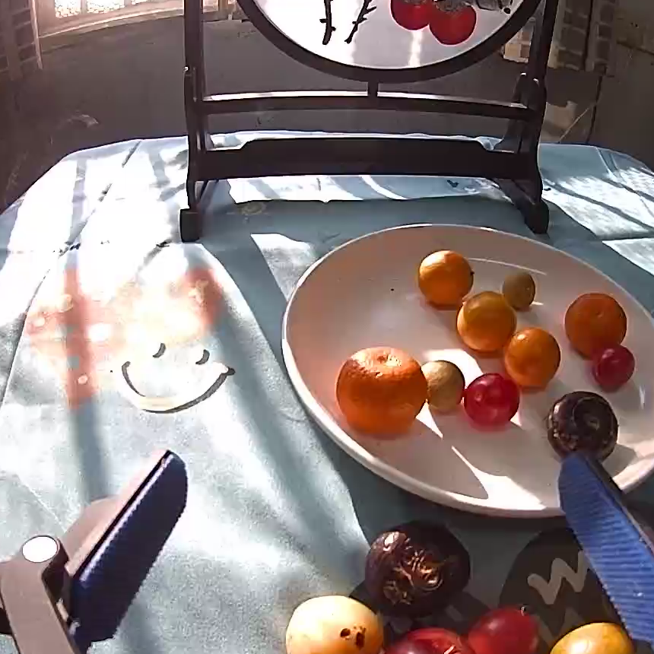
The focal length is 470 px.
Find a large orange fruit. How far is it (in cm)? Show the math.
Location: (381, 384)
Edge pixels: (335, 390), (427, 390)
Span in the image = 427 − 335 = 92 px
Physical span ≈ 4.6 cm
Distance = focal length × physical span / span in the image = 470 × 4.6 / 92 = 23.5 cm
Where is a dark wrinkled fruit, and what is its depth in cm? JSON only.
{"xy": [415, 573], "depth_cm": 17.3}
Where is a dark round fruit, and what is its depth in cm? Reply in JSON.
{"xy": [580, 419], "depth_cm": 23.1}
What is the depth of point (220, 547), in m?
0.19
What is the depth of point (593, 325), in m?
0.29
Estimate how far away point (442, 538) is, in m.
0.19
